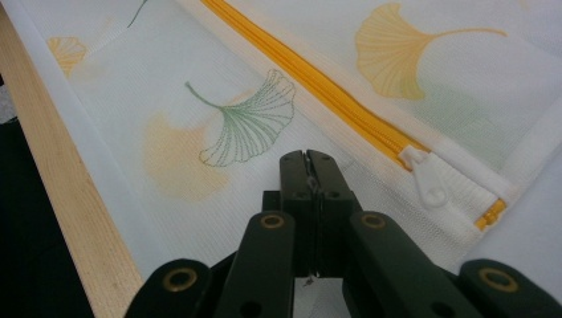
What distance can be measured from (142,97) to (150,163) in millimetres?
41

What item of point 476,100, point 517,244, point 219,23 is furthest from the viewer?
point 219,23

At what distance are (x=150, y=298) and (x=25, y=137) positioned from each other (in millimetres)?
192

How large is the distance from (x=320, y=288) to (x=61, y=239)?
0.142 metres

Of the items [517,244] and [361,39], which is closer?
[517,244]

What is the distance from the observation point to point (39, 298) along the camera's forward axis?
0.135 m

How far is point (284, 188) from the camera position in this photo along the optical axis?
7.9cm

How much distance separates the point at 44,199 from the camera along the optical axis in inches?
6.31

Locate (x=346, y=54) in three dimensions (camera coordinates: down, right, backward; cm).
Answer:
(-4.7, 3.0, -13.1)

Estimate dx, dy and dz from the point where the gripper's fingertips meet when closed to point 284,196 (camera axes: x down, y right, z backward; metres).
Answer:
(0.003, -0.008, 0.037)

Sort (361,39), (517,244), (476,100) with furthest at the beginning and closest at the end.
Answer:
(361,39) > (476,100) > (517,244)

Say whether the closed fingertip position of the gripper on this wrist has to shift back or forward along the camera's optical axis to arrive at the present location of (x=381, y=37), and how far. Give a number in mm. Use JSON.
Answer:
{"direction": "forward", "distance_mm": 19}

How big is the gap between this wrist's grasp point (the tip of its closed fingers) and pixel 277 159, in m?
0.013

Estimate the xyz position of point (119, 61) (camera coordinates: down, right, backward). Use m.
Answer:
(-0.056, -0.092, -0.164)

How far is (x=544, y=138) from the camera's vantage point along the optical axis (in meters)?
0.100

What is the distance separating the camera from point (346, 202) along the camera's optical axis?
0.073 meters

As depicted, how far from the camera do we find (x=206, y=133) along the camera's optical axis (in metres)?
0.131

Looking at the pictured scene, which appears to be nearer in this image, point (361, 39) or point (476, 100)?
point (476, 100)

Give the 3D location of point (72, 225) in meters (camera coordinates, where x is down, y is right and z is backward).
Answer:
(0.034, -0.106, -0.146)

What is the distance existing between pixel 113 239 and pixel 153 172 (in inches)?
1.60

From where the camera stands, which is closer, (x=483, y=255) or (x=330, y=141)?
(x=483, y=255)

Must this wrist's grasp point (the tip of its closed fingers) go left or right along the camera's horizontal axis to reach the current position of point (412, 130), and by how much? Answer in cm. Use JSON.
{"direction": "right", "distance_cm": 4.1}

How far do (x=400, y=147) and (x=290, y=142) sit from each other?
4.2 centimetres

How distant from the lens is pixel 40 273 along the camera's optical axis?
0.141 meters

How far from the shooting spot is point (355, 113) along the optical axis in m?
0.118

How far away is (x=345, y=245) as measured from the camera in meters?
0.072
